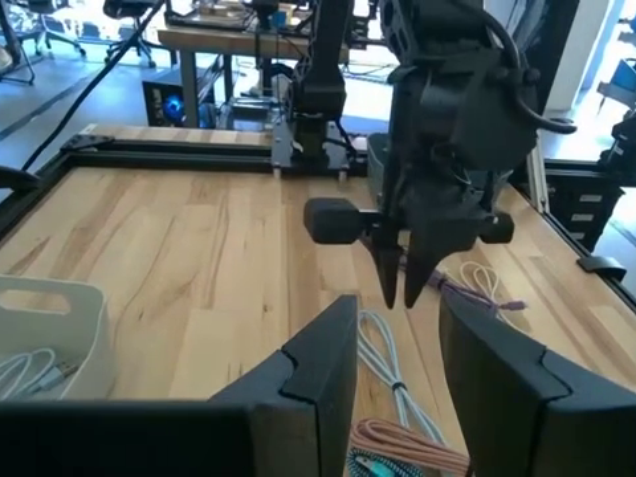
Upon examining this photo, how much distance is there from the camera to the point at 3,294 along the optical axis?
16.46 inches

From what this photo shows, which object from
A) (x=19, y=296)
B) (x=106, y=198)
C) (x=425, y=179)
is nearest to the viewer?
(x=425, y=179)

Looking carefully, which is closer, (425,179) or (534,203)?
(425,179)

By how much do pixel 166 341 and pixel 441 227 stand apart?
0.892ft

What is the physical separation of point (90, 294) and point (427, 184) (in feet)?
0.879

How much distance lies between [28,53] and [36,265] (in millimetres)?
5232

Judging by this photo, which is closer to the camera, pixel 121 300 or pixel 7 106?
pixel 121 300

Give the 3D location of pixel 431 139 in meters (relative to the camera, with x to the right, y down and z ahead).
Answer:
(0.075, -0.065, 0.277)

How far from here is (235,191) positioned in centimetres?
66.7

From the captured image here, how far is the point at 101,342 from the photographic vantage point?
0.333 meters

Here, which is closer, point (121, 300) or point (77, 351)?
point (77, 351)

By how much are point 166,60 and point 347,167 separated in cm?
438.7

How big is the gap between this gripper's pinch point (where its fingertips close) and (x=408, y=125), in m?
0.212

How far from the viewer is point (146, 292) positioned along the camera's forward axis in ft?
1.527

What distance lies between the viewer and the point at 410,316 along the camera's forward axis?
448 mm

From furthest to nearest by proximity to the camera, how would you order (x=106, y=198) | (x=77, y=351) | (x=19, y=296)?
1. (x=106, y=198)
2. (x=19, y=296)
3. (x=77, y=351)

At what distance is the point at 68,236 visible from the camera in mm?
544

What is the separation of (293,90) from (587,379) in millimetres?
629

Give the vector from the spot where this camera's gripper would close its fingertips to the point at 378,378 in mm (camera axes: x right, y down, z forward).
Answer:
(33, 104, 269)

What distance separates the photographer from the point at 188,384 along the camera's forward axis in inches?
14.52

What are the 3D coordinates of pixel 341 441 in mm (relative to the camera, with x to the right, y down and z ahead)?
(5, 38, 80)

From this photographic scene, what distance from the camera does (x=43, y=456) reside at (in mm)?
39

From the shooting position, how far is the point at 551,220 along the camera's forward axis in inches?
25.30

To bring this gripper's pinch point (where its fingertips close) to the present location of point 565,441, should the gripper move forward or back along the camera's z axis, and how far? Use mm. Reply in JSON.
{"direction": "back", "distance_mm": 57}

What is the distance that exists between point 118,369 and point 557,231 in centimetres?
59.2

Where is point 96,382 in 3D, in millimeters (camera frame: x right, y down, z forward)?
(-163, 106, 332)

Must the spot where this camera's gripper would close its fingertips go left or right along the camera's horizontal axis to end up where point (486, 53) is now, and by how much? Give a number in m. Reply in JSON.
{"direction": "right", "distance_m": 0.081}
